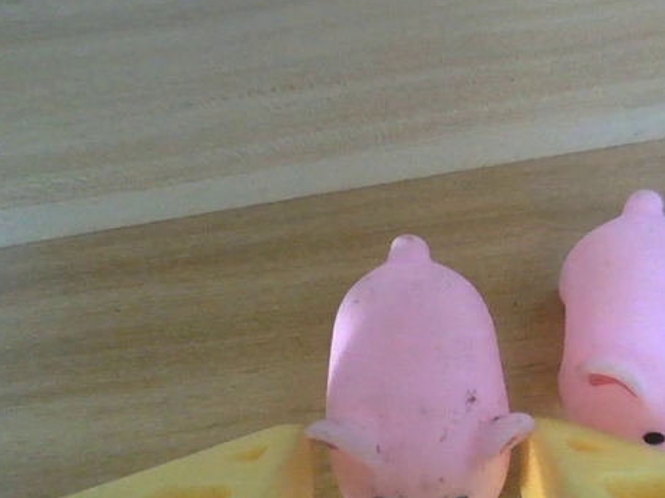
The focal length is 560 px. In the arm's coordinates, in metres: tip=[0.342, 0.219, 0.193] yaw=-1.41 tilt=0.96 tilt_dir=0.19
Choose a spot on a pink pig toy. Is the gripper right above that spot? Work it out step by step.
Pink pig toy: pixel (418, 429)
Where the gripper would land: (416, 448)
Error right in the picture ≈ 0.001 m
Error up in the picture ≈ 0.000 m
Picture right, in the arm's axes = (cos(yaw), sin(yaw)) = (cos(-1.41), sin(-1.41)) = (0.160, -0.987)
Picture up, in the arm's axes = (-sin(yaw), cos(yaw)) = (0.987, 0.160)
Move = error right × picture right + error up × picture up = 0.001 × (0.160, -0.987) + 0.000 × (0.987, 0.160) = (0.000, -0.001) m
Target = tip + move = (0.342, 0.219) + (0.000, -0.001) = (0.342, 0.218) m
Distance to move = √(0.000² + (-0.001)²) = 0.001 m
Lined up (within 0.02 m)? 0.001 < 0.02, so yes
